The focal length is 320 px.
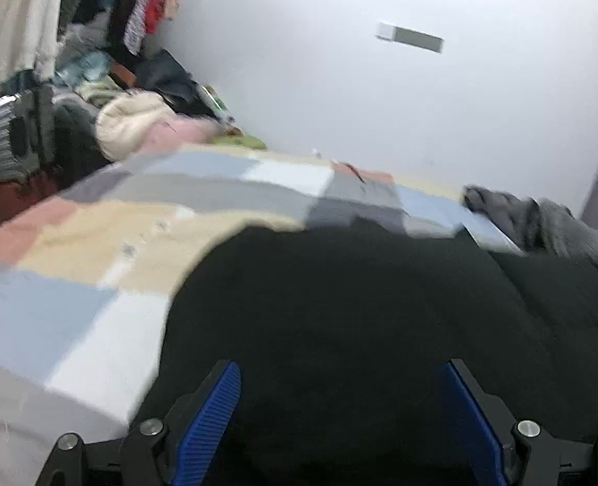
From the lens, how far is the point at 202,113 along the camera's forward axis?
1614 mm

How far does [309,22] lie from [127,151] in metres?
1.128

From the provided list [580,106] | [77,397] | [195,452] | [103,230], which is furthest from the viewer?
[580,106]

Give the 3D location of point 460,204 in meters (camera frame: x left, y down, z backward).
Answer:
(-0.409, -0.108, -0.743)

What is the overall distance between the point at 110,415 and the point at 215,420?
8.31 inches

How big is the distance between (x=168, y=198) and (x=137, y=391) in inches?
16.23

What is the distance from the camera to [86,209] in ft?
1.735

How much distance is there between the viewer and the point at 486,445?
0.060 meters

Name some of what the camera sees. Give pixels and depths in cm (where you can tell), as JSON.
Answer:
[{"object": "large black padded jacket", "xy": [369, 301]}, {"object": "patchwork sheet", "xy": [84, 249], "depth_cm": 41.7}]

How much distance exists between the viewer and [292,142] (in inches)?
69.26

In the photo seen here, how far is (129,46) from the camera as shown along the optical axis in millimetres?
1142

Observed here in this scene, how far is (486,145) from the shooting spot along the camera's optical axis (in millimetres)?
1510

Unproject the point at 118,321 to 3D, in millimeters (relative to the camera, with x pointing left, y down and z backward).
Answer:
(207, 81, -312)

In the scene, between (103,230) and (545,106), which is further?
(545,106)

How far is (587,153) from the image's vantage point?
1.305 meters

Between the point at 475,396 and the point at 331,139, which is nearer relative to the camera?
the point at 475,396

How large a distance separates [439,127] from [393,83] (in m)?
0.341

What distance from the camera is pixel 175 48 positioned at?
1562 millimetres
